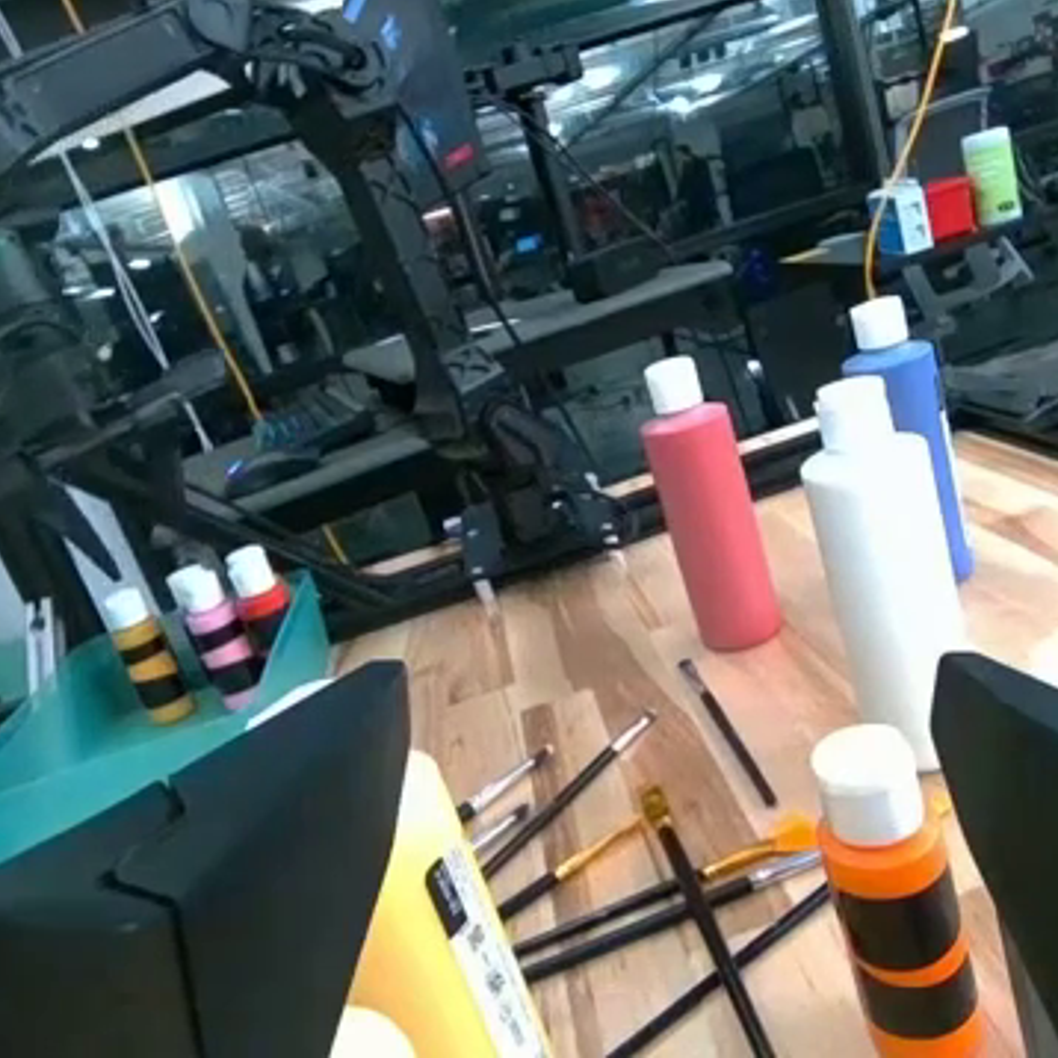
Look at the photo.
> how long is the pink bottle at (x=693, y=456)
169 mm
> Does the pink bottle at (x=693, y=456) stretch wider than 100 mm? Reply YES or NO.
NO
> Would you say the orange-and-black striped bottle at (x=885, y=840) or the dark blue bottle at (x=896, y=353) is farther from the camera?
the dark blue bottle
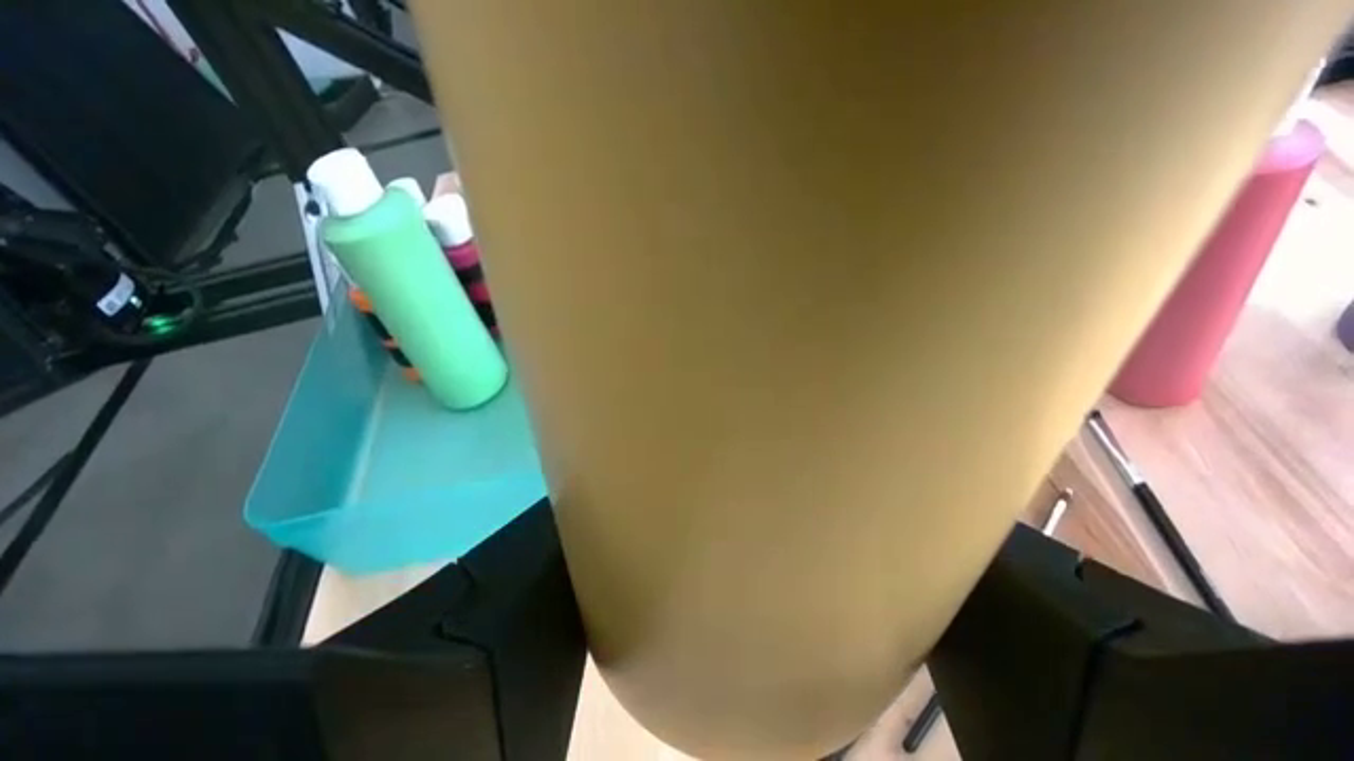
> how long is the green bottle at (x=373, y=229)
164 mm
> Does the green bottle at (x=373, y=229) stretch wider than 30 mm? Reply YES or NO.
YES
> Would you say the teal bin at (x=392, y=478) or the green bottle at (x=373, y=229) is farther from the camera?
the teal bin
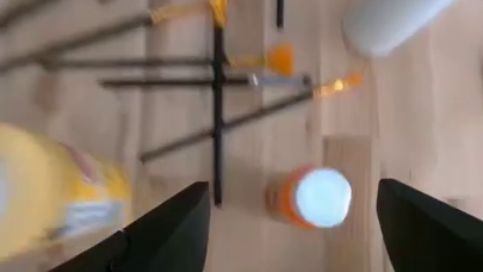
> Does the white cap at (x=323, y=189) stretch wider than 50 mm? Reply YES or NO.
NO
